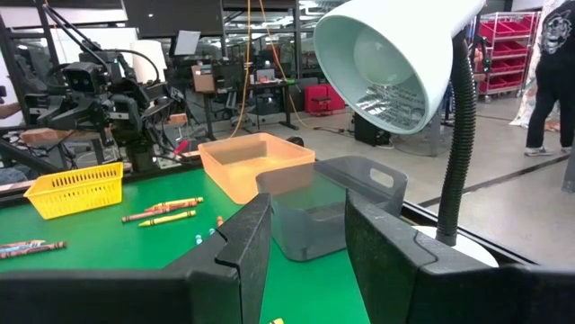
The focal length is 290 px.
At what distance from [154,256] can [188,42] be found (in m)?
3.682

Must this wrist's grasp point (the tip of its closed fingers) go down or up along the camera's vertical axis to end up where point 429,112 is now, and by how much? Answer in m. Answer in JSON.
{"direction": "up", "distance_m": 0.054}

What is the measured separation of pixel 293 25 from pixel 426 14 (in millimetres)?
4502

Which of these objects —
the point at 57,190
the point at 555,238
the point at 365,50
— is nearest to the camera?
the point at 365,50

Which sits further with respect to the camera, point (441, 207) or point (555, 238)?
point (555, 238)

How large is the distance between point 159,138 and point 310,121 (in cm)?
426.2

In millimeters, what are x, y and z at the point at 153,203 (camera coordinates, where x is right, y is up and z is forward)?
(-251, -85, 553)

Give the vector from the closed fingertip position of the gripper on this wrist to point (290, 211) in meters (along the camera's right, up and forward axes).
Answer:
(-0.005, -0.044, 0.240)

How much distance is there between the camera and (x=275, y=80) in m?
4.208

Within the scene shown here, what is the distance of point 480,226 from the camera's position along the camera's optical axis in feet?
6.294

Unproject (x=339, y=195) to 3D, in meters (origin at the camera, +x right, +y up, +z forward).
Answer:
(0.095, -0.065, 0.523)

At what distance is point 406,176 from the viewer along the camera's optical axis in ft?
1.360

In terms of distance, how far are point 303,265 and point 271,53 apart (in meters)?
4.245

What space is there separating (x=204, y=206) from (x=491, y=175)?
2.911 metres

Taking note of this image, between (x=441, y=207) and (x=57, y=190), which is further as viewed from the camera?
(x=57, y=190)

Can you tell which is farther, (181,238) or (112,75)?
(112,75)

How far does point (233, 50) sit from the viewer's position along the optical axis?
4.074 m

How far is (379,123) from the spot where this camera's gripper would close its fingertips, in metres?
0.218

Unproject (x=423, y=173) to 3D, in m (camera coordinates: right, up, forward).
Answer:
(1.313, -0.137, 2.784)

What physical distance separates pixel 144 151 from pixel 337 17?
1.962 ft

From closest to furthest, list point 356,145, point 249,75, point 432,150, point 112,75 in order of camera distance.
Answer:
point 112,75
point 432,150
point 356,145
point 249,75

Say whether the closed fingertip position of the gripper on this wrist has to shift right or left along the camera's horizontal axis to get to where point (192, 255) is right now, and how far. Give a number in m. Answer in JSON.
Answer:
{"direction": "left", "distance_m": 0.031}

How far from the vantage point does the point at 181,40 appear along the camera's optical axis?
11.550 feet

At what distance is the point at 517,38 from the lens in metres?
4.158

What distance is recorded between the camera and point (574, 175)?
2.222 meters

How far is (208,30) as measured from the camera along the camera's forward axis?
3.830 m

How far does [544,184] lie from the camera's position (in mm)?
2427
